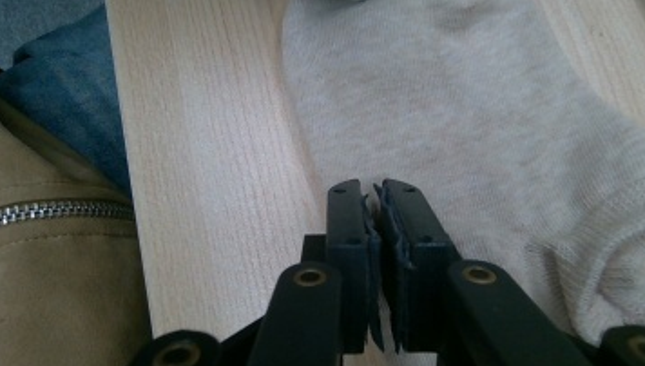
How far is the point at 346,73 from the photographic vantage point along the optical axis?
12.6 cm

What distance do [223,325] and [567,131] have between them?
11.5cm

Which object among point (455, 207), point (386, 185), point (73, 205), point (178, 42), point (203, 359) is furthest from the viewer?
point (73, 205)

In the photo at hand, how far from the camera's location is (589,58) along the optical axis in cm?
11.6

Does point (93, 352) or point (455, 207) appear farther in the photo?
point (93, 352)

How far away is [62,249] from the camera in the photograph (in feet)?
0.499

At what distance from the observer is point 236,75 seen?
132mm

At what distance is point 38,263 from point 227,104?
0.302 ft

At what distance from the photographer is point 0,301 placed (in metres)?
0.137

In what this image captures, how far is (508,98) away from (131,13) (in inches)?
5.21

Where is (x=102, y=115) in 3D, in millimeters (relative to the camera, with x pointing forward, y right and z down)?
(237, -130, -40)

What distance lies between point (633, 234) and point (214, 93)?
5.00 inches

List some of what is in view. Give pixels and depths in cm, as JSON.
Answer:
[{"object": "pale grey sock", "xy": [488, 120], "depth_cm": 11.6}, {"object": "zipper", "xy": [37, 214], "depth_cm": 15.6}]

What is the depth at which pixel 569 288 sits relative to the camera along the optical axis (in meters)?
0.094

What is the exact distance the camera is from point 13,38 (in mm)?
1006

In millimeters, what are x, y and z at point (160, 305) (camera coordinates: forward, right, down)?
(118, -48, 36)

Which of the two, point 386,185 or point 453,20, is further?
point 453,20

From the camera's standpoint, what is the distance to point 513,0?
124 mm
